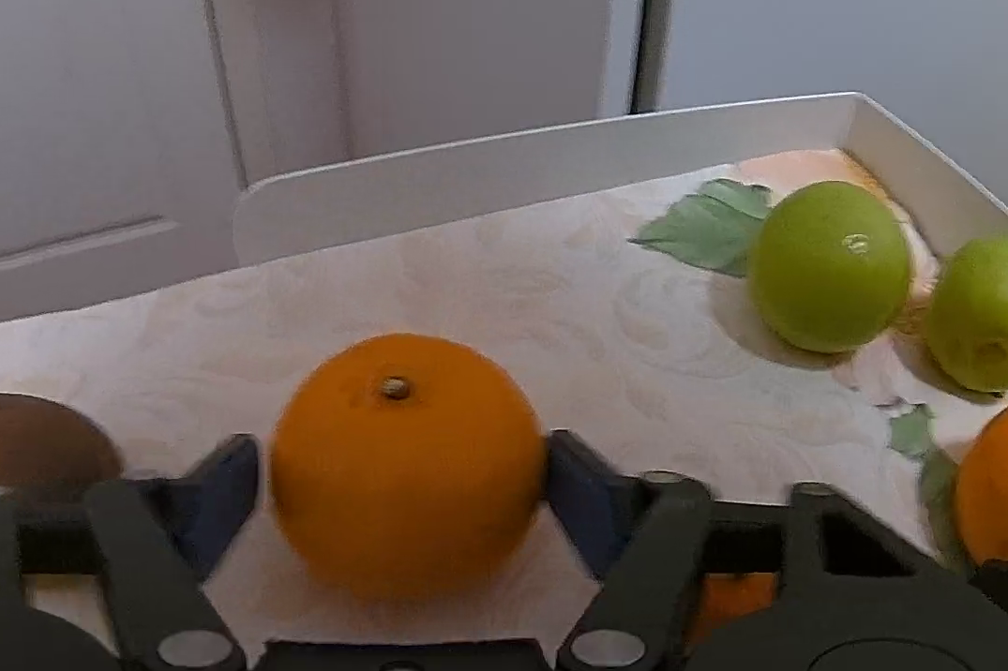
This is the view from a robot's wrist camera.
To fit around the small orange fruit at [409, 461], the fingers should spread 2.1 inches.
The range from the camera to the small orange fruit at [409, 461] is 4.8 inches.
